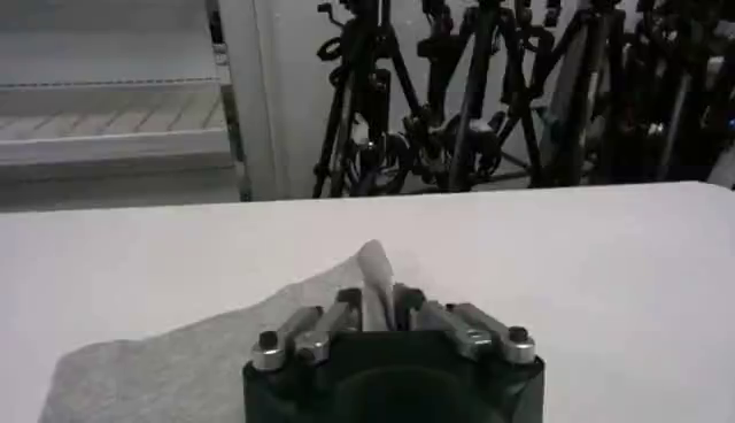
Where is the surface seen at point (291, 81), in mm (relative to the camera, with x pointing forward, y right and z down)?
(1097, -234, -397)

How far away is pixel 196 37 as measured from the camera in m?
0.895

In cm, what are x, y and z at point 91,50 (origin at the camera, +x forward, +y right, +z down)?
(84.6, -63.2, -37.9)

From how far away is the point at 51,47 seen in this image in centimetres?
83.2

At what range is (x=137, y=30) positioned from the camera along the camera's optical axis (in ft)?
2.841

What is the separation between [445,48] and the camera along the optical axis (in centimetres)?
79.8

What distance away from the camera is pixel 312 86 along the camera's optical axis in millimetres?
1110

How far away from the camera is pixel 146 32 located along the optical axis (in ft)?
2.832

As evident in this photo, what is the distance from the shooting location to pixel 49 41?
2.739 feet

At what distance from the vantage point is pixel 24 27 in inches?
32.67

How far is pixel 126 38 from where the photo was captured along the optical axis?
0.867m
